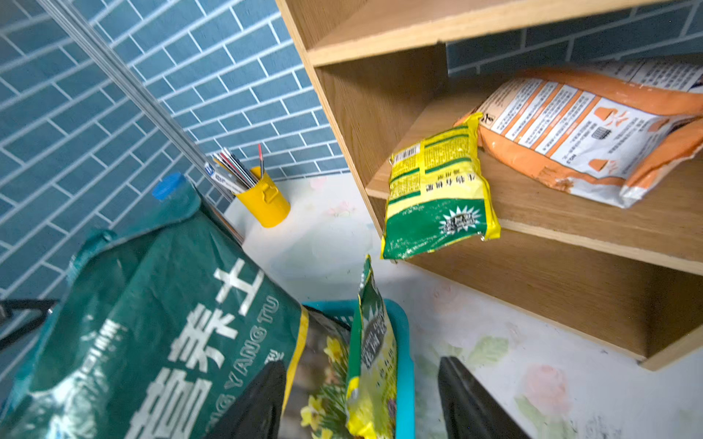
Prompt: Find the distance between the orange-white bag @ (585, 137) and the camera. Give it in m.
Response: around 0.212 m

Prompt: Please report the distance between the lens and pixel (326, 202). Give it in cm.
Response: around 62.4 cm

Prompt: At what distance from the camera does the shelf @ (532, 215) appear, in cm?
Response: around 21.4 cm

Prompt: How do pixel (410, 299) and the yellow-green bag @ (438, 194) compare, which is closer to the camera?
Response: the yellow-green bag @ (438, 194)

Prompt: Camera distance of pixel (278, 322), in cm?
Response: around 19.1 cm

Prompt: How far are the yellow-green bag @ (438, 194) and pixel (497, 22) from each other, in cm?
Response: around 13.0 cm

